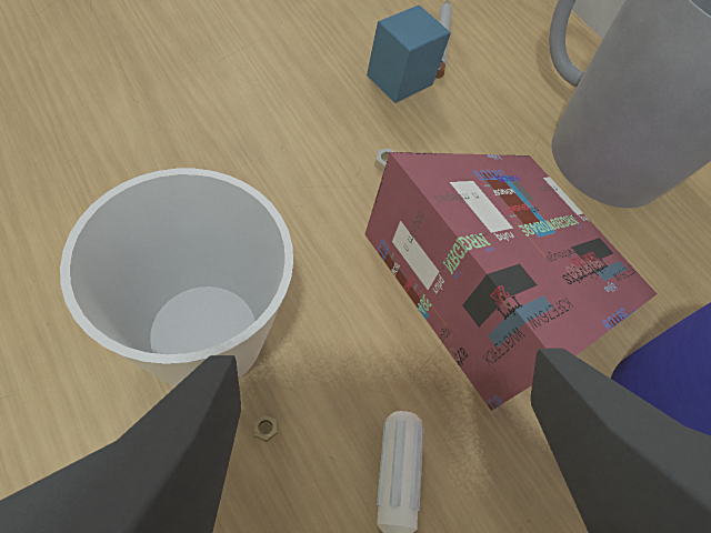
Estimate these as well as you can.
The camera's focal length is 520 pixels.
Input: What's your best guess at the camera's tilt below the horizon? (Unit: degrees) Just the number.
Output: 60
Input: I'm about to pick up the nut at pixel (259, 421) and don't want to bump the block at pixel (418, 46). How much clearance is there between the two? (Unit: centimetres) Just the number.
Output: 21.7
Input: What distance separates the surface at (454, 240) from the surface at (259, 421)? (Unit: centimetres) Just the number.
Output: 11.7
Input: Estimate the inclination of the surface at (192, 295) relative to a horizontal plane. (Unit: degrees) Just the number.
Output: 1
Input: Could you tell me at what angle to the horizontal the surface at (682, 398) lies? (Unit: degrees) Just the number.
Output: 88
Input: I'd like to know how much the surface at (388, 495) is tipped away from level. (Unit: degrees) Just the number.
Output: 52
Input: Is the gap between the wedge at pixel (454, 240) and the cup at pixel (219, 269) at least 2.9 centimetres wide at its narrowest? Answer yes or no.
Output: yes
